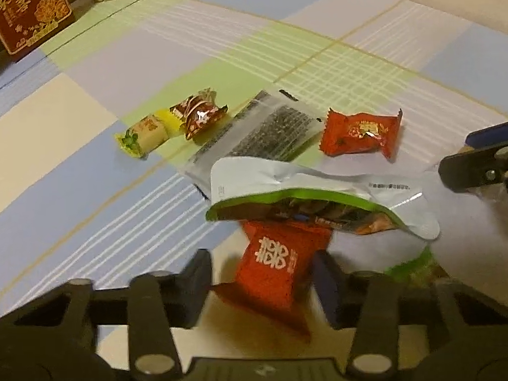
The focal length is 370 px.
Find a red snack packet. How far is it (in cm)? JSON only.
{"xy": [363, 132], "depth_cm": 20.7}
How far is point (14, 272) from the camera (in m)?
0.198
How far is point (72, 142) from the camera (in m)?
0.271
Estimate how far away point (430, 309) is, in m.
0.084
